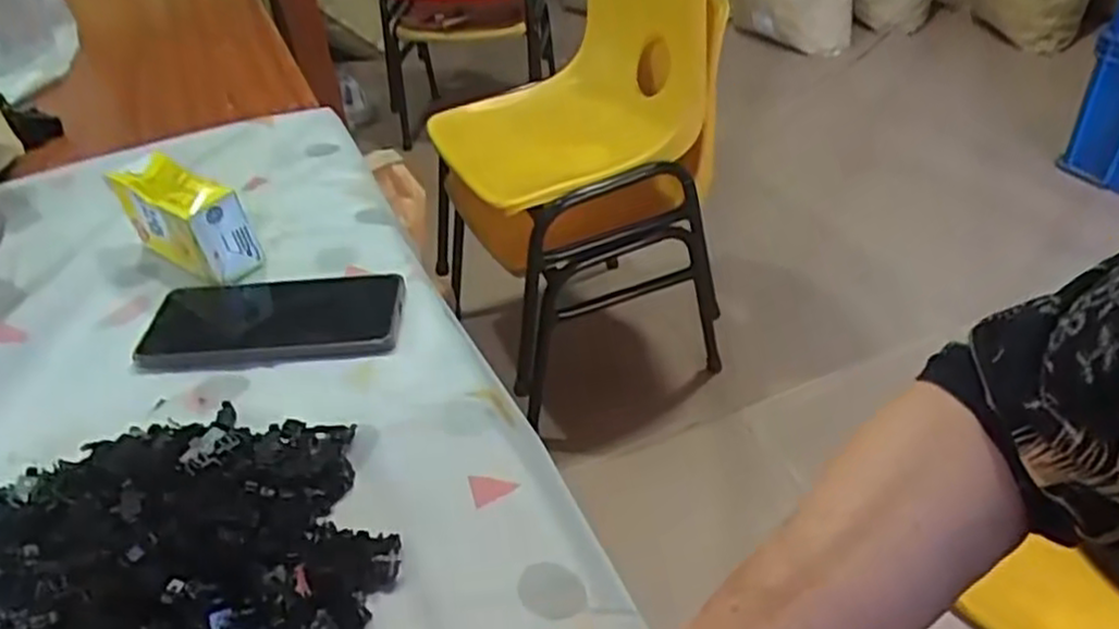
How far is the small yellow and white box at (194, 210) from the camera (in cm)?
57.7
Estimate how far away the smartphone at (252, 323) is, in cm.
52.4
